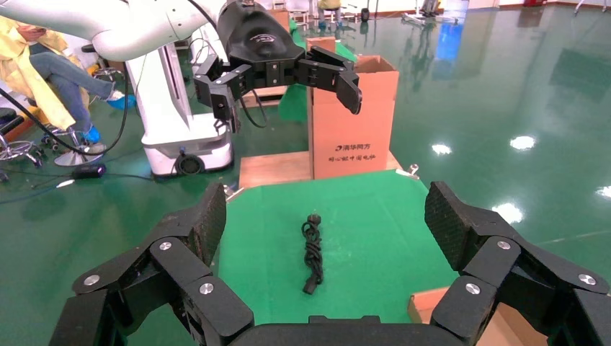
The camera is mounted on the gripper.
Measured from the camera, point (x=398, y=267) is 70.7cm away.
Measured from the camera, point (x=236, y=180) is 240.1cm away.
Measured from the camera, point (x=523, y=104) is 294.1cm away.
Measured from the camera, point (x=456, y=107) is 295.0cm away.
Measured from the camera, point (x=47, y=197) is 237.1cm away.
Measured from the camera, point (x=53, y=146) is 301.2cm away.
